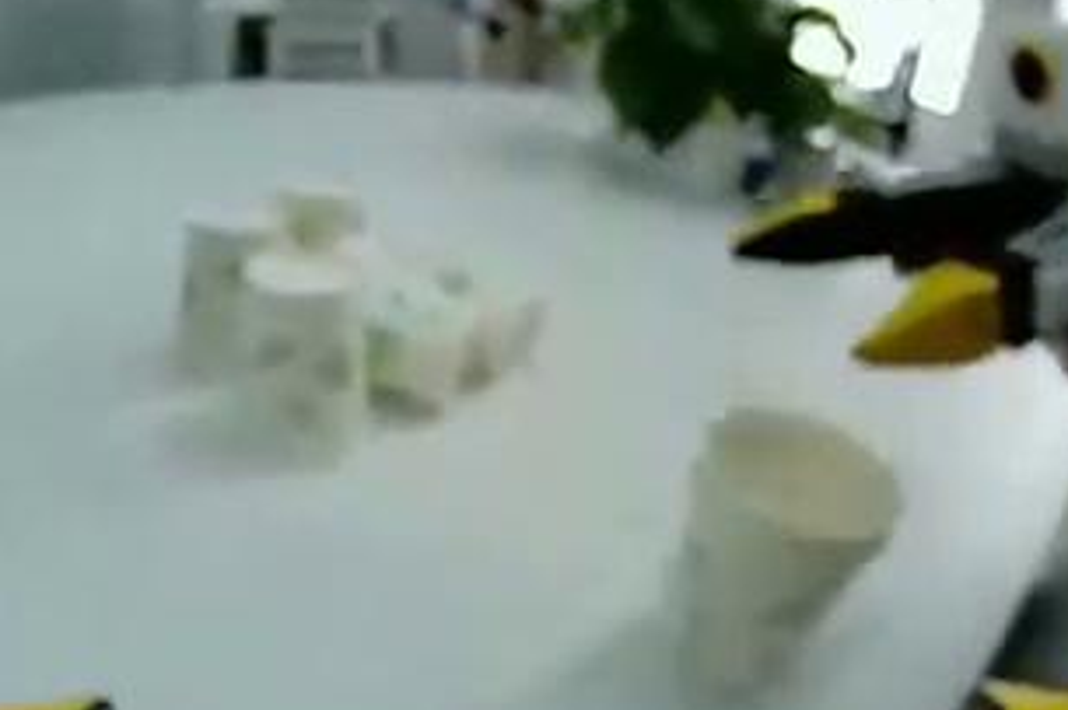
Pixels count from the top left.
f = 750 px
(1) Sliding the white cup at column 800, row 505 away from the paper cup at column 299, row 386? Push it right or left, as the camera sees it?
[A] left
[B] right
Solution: [B]
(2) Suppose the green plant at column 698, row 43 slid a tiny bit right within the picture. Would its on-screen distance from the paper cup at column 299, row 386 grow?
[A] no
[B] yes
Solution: [B]
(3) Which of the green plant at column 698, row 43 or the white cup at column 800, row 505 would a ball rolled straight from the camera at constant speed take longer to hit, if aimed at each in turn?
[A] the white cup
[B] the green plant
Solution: [B]
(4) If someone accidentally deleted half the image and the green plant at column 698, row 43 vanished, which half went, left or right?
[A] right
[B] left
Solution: [A]
